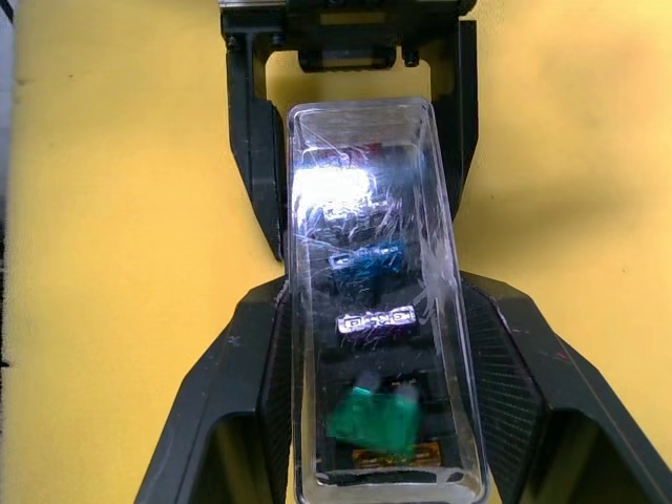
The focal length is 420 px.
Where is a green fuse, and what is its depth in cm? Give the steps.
Pixel: (372, 420)
Edges: (341, 403), (418, 425)
Span in the image = √((418 − 341)² + (425 − 403)²) = 80 px
Actual span ≈ 1.6 cm
Depth = focal length × actual span ÷ span in the image = 420 × 1.6 ÷ 80 = 8.4 cm
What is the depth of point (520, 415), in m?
0.063
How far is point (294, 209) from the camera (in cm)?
10.1
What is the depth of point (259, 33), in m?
0.125
